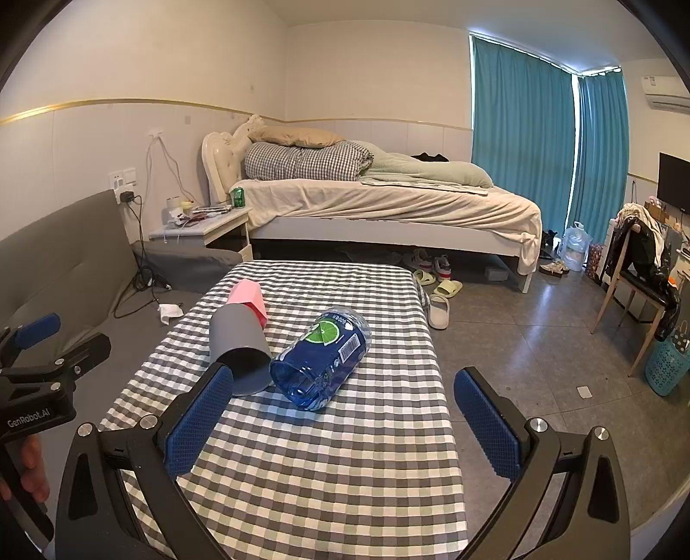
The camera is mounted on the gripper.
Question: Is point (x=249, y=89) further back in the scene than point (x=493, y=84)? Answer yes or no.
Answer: no

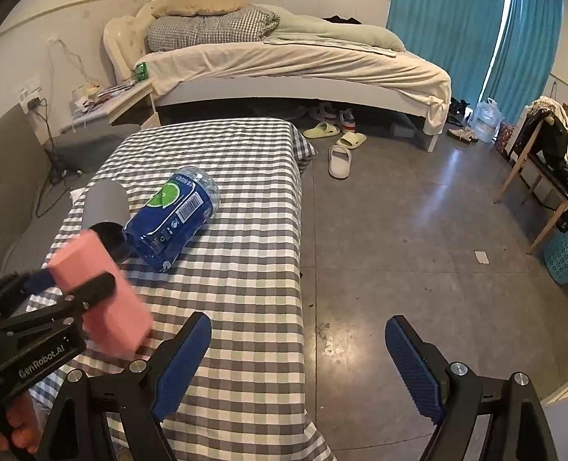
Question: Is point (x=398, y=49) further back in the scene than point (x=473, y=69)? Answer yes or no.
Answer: no

